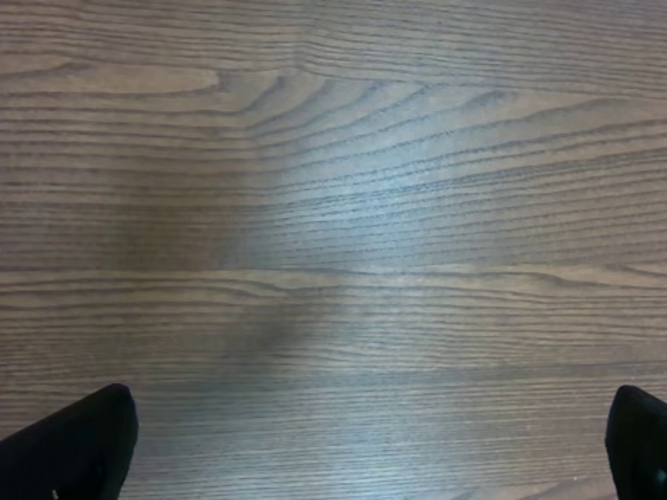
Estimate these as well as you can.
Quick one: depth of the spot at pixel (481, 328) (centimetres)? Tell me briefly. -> In camera coordinates, the spot at pixel (481, 328) has a depth of 31 cm.
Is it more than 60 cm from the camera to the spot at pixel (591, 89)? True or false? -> False.
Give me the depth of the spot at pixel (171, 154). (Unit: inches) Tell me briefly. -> The range from the camera to the spot at pixel (171, 154) is 11 in.
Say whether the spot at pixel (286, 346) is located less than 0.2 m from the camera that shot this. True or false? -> False.
